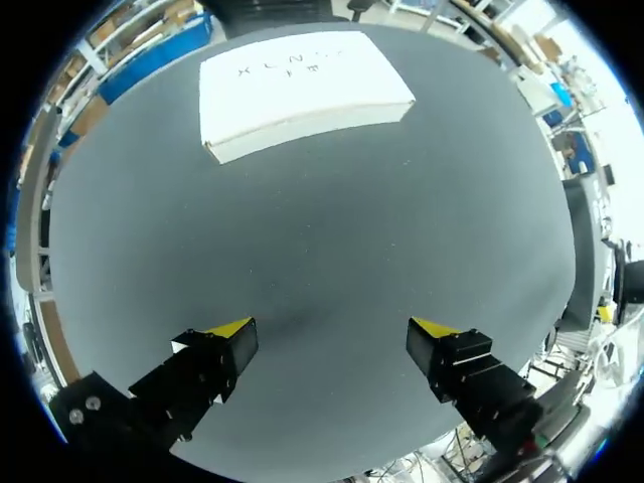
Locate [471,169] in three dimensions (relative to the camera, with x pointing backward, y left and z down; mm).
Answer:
(-214, -179, -102)

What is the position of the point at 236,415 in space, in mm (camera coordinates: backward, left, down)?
(-164, 106, 186)

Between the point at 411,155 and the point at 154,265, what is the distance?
0.30 metres

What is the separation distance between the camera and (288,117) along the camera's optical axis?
153 mm

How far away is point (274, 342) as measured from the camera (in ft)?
0.58

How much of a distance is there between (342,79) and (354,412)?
0.35m

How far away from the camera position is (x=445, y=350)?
68mm

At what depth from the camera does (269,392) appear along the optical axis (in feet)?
0.56

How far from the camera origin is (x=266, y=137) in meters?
0.17

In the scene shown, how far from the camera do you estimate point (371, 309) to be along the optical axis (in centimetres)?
18.9

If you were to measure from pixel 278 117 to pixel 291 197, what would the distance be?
74mm

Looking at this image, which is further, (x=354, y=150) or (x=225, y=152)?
(x=354, y=150)

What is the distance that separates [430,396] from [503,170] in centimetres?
33.5

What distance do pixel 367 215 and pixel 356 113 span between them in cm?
10.3

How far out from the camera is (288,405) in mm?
173

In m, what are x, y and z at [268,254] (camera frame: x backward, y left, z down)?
(-0.180, 0.055, 0.004)

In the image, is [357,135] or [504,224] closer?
[357,135]

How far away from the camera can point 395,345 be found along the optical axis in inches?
7.52

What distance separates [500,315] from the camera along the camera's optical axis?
213 mm

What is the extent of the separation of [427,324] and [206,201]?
0.20m

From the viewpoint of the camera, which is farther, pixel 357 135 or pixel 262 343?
pixel 357 135
